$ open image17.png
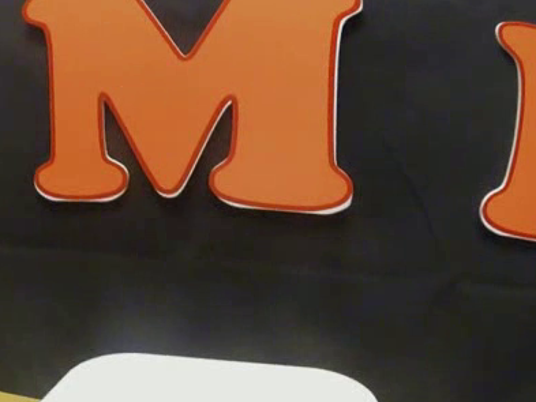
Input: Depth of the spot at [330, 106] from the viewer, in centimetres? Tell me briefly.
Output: The depth is 44.0 centimeters.
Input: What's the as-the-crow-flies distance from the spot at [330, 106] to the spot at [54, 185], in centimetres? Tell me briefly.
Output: Roughly 31.9 centimeters.
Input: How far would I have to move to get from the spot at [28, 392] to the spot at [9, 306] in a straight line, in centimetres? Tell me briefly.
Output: Approximately 16.5 centimeters.
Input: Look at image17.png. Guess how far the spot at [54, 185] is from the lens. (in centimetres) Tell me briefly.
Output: The camera is 45.9 centimeters from the spot at [54, 185].
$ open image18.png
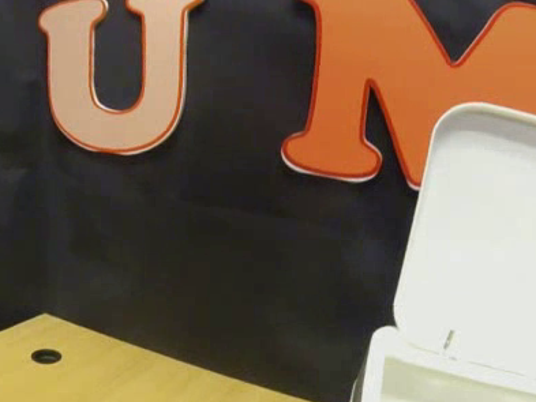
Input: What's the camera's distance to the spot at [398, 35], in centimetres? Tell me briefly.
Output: 46.4 centimeters, roughly.
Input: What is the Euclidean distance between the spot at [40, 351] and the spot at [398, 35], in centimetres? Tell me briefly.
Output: I'd say 73.7 centimeters.
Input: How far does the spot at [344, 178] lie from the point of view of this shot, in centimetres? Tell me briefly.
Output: Somewhere near 50.8 centimeters.
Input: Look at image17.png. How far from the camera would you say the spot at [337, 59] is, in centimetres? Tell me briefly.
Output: 43.4 centimeters or so.
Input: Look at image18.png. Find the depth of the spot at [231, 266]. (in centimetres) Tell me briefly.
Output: It's roughly 57.5 centimeters from the lens.
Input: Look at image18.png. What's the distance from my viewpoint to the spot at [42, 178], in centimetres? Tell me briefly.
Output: Roughly 66.6 centimeters.
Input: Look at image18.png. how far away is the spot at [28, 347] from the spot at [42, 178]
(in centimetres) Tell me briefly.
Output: roughly 33.0 centimeters
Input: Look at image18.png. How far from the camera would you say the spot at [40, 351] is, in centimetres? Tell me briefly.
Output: The camera is 60.0 centimeters from the spot at [40, 351].
